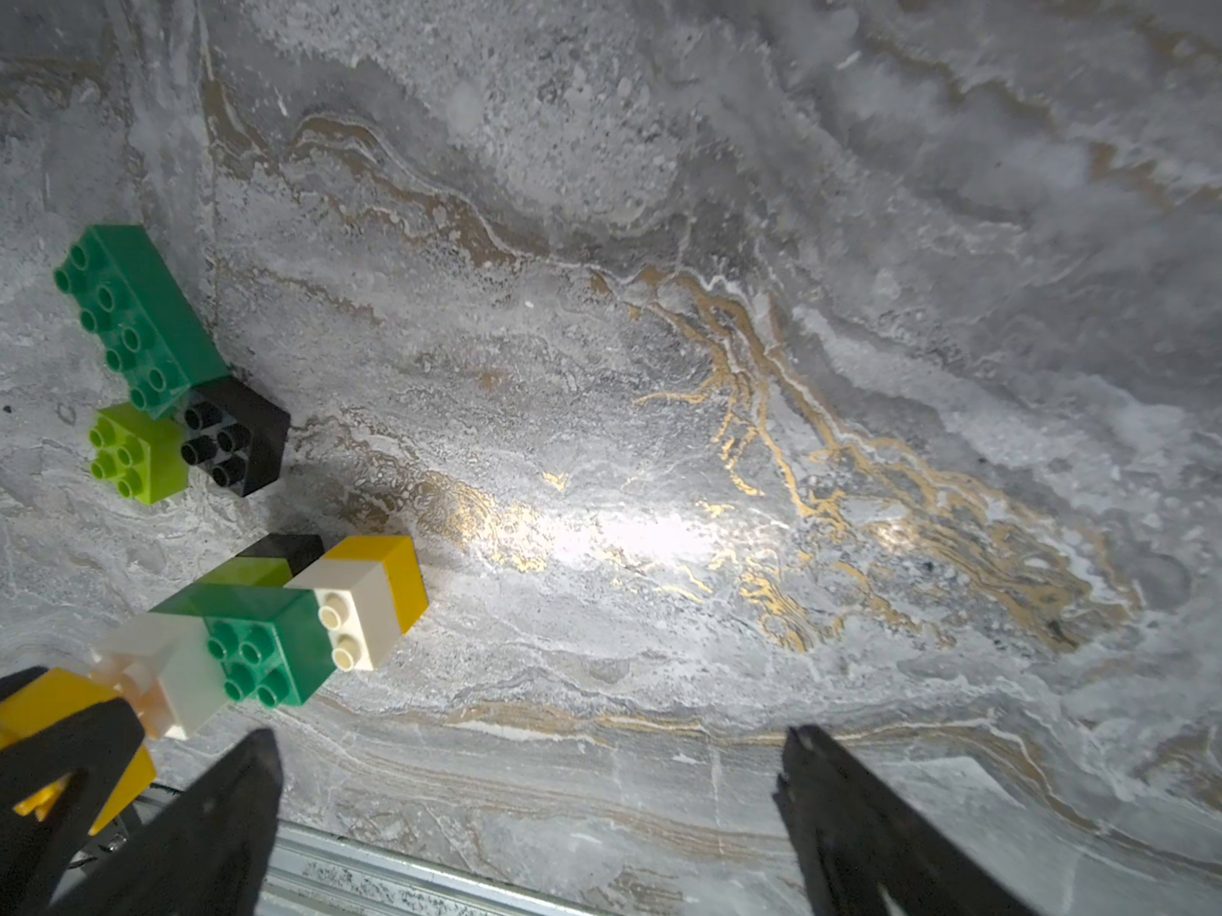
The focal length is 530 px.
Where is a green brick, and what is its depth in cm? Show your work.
Location: (115, 275)
Opposite edges: (100, 339), (178, 289)
Size in the image = √((178 - 100)² + (339 - 289)²) = 93 px
Real size ≈ 3.6 cm
Depth = focal length × real size / size in the image = 530 × 3.6 / 93 = 20.5 cm
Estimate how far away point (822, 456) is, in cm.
15.0
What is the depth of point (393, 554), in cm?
20.1
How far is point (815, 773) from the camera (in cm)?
8.7
